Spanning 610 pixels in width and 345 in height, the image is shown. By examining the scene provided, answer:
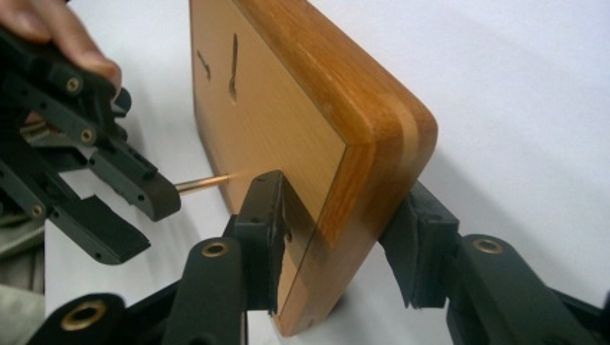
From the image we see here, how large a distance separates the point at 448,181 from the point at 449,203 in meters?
0.013

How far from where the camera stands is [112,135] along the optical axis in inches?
5.60

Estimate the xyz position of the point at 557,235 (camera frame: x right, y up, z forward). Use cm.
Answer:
(11.8, -2.9, 14.5)

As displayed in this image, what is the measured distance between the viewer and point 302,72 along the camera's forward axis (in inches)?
3.02

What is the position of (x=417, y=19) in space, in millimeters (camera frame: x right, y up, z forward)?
(86, 116, 236)

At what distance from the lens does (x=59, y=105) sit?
13.4cm

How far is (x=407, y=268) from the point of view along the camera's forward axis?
7.7 centimetres

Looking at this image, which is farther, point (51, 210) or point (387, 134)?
point (51, 210)

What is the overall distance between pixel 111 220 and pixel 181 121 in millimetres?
122

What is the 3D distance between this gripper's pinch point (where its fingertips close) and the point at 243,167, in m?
0.056

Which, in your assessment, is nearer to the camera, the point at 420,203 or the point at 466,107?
the point at 420,203

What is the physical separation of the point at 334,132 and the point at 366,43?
0.647ft

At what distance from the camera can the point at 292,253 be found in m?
0.098

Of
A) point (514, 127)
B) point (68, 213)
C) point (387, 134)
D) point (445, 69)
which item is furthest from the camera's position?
point (445, 69)

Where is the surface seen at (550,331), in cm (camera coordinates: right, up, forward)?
(3.7, -2.4, 4.7)

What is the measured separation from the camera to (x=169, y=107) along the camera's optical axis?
267mm

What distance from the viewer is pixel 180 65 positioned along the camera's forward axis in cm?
29.2

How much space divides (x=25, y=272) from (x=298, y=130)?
33.1 centimetres

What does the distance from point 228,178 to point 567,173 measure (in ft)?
0.592

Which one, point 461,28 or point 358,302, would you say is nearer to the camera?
point 358,302

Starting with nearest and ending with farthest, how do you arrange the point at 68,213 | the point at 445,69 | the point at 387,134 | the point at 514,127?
the point at 387,134, the point at 68,213, the point at 514,127, the point at 445,69

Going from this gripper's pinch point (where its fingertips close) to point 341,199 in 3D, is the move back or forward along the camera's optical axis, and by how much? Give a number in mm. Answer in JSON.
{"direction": "back", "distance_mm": 39}

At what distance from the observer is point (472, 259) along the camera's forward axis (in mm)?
63

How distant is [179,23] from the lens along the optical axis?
0.329 metres

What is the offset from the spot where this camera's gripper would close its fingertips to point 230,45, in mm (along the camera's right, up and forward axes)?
(-39, 59, 16)

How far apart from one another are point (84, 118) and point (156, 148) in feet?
0.370

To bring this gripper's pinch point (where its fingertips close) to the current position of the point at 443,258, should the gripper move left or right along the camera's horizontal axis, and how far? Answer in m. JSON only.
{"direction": "right", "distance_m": 0.023}
